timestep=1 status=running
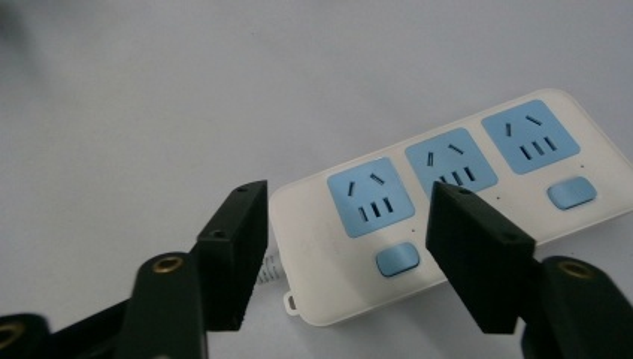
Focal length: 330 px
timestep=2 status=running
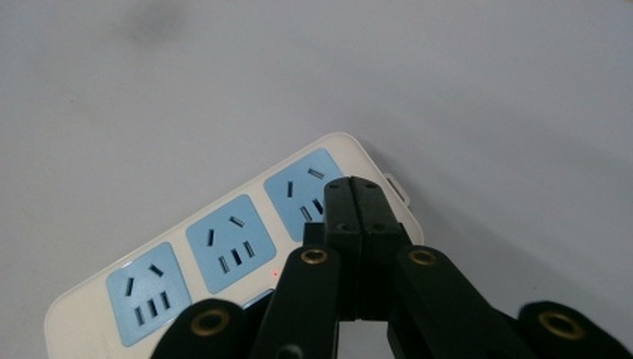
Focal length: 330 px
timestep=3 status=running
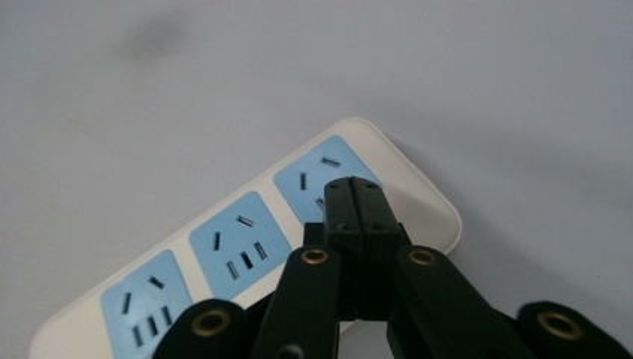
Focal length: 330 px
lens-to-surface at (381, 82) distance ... 7.1 inches
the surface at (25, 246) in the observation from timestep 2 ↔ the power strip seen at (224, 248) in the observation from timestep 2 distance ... 5.8 inches
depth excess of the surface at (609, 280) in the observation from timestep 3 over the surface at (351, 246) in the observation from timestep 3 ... 2.0 inches
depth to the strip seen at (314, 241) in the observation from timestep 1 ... 6.1 inches
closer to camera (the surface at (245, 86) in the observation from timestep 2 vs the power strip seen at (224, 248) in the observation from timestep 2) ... the power strip seen at (224, 248) in the observation from timestep 2
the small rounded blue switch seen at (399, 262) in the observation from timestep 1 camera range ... 5.7 inches
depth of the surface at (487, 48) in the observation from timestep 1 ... 8.5 inches
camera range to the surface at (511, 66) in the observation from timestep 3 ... 6.6 inches
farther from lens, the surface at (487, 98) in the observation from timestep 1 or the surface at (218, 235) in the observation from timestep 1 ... the surface at (487, 98) in the observation from timestep 1
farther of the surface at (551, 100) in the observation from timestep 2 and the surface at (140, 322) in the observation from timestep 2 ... the surface at (551, 100) in the observation from timestep 2
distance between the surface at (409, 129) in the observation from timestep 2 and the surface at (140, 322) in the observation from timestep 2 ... 6.3 inches
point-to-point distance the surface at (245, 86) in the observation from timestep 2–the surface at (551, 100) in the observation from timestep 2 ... 6.9 inches
